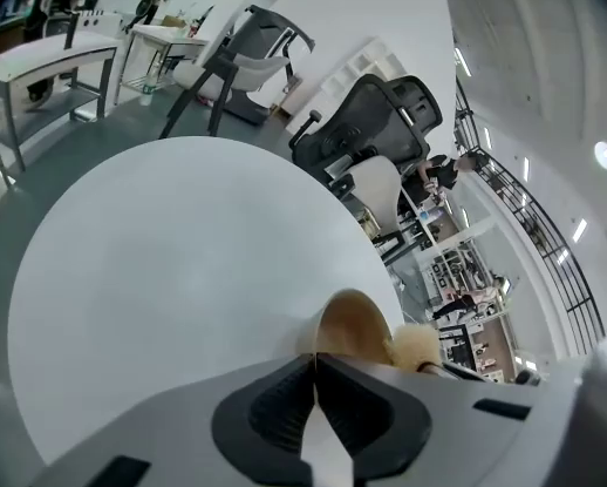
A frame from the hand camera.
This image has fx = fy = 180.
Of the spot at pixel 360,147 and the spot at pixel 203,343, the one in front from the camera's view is the spot at pixel 203,343.
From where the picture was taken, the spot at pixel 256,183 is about 22.1cm away.
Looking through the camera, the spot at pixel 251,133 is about 167.2cm away.
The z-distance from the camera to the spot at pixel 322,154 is 98.8cm.
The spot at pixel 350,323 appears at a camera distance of 15.3cm.
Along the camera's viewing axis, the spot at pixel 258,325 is 14.0cm out.
